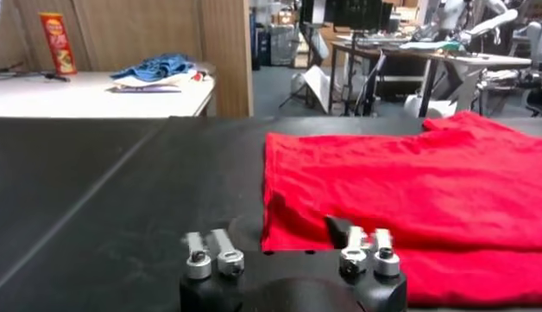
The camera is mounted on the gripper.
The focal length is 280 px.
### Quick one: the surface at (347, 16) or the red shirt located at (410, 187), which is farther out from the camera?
For the red shirt located at (410, 187) versus the surface at (347, 16), the deeper object is the surface at (347, 16).

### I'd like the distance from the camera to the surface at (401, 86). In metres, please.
The camera sees the surface at (401, 86) at a depth of 3.77 metres.

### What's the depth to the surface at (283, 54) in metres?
Looking through the camera, the surface at (283, 54) is about 5.97 metres away.

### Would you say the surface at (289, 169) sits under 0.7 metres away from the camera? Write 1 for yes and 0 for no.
1

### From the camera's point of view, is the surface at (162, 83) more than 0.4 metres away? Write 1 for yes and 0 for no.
1

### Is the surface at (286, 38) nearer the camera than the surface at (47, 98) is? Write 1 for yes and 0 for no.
0

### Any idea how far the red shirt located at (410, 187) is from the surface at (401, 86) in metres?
Measured point to point, the red shirt located at (410, 187) and the surface at (401, 86) are 3.88 metres apart.

